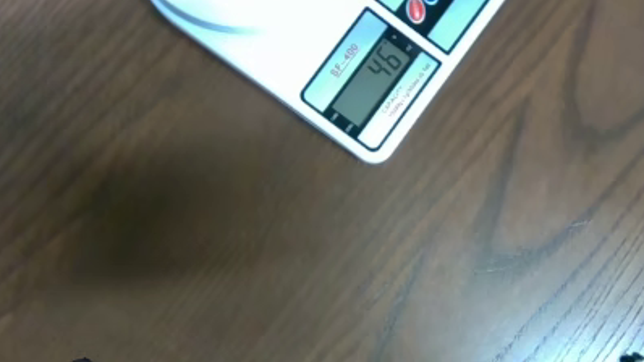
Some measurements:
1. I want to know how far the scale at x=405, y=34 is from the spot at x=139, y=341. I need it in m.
about 0.238 m
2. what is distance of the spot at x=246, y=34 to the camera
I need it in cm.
about 31.5 cm
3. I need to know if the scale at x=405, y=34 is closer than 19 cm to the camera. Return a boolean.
false
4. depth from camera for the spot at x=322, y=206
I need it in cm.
about 31.6 cm
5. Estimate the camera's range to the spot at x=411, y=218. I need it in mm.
about 310 mm
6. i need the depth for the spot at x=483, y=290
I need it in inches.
about 11.8 in
